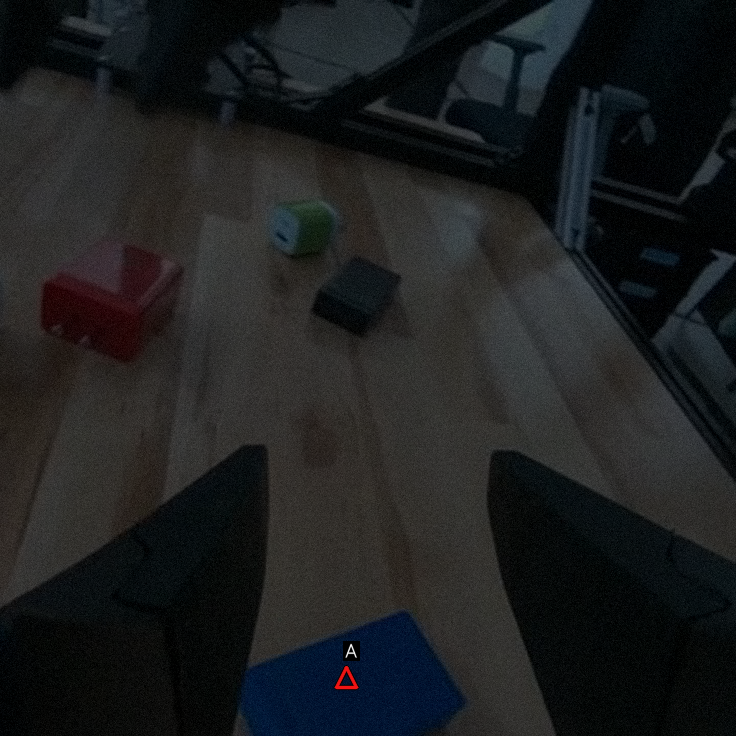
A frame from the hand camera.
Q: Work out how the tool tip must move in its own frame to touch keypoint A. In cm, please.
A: 0.2 cm to the left, 10.0 cm down and 6.1 cm forward
